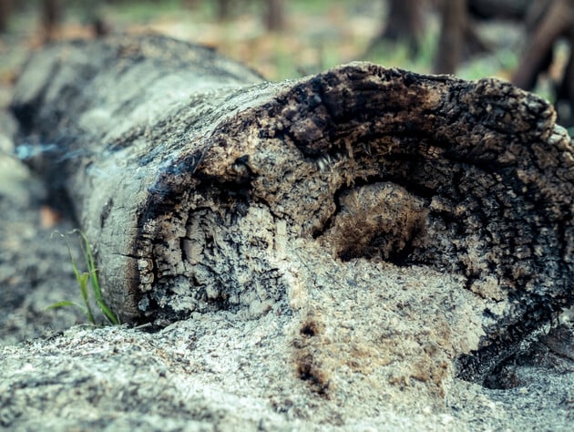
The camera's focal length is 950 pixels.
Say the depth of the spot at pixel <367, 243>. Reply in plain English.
The camera sees the spot at pixel <367, 243> at a depth of 774 millimeters.
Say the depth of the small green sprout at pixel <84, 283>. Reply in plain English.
The camera sees the small green sprout at pixel <84, 283> at a depth of 855 millimeters.
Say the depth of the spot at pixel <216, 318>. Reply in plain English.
The camera sees the spot at pixel <216, 318> at a depth of 757 millimeters.
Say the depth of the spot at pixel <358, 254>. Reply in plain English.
The camera sees the spot at pixel <358, 254> at a depth of 770 millimeters.
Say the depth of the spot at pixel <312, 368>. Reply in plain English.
The camera sees the spot at pixel <312, 368> at a depth of 686 millimeters.
